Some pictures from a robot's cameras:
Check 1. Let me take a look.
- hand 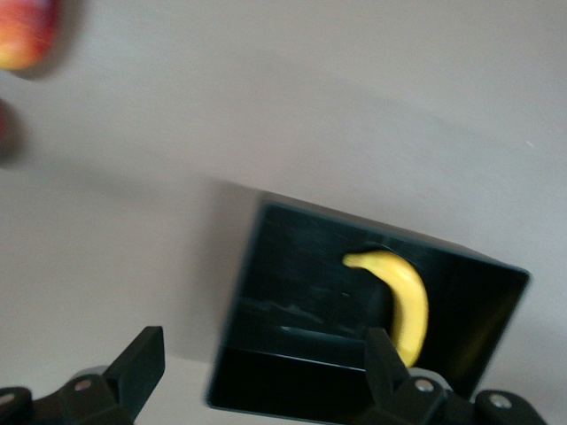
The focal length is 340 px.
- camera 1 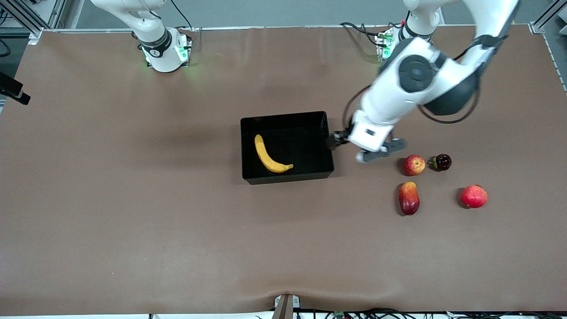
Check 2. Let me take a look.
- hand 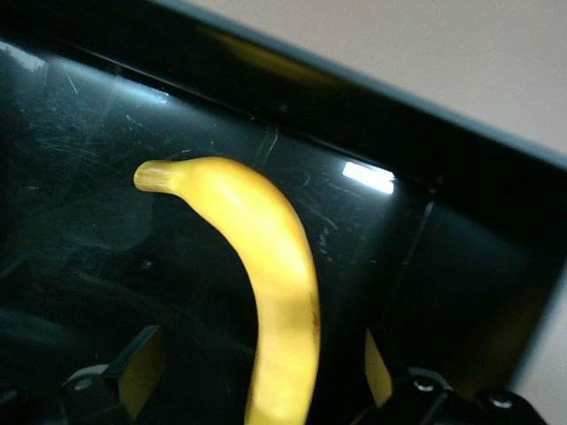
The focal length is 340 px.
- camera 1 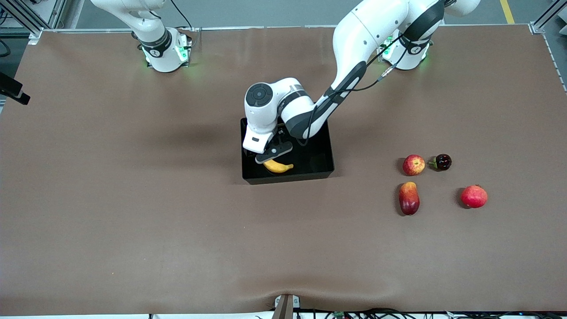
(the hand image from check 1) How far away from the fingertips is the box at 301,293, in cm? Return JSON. {"value_cm": 30.1}
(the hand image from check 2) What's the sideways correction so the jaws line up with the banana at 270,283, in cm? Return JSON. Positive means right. {"right_cm": 0.3}
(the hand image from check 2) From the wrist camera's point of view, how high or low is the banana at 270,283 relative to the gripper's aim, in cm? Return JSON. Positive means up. {"up_cm": 2.9}
